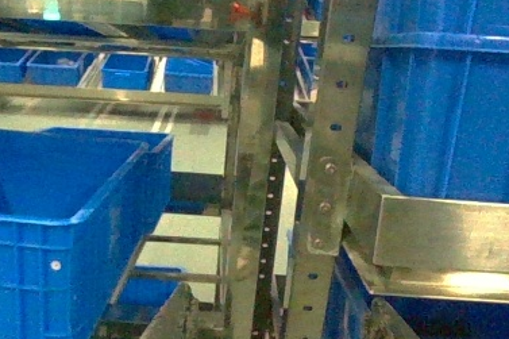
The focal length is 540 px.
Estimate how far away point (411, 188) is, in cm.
52.8
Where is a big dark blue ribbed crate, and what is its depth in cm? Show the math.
Position in the image: (508, 120)
Edges: (489, 200), (500, 38)
Span in pixels = √((500 - 489)² + (200 - 38)²) = 162 px
Actual span ≈ 15.2 cm
Depth = focal length · actual span / span in pixels = 540 · 15.2 / 162 = 50.7 cm
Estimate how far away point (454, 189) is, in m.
0.521
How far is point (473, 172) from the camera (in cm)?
51.6
